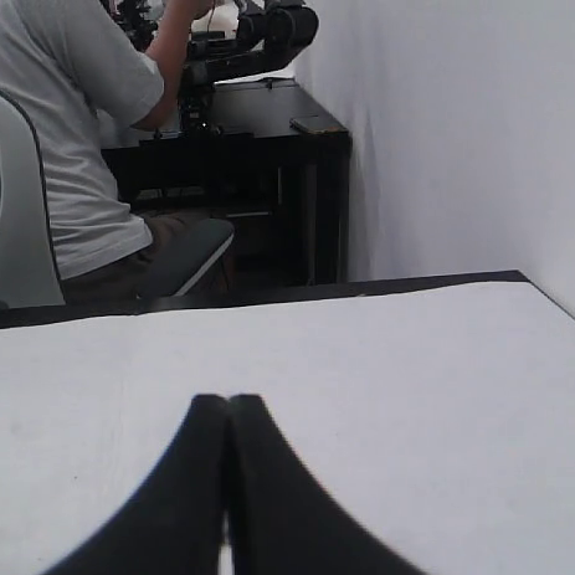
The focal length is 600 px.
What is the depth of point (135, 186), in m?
1.407
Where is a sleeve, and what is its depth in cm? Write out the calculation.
Position in the image: (119, 80)
Edge pixels: (67, 74), (119, 27)
Size in pixels = √((119 − 67)² + (74 − 27)²) = 70 px
Real size ≈ 10.7 cm
Depth = focal length × real size ÷ size in pixels = 600 × 10.7 ÷ 70 = 91.7 cm
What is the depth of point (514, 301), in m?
0.584
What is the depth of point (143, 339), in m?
0.553
